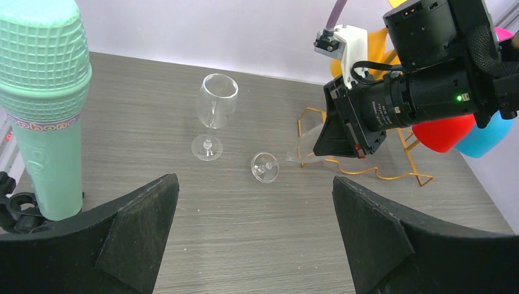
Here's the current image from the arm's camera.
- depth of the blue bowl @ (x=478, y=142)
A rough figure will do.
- 498mm
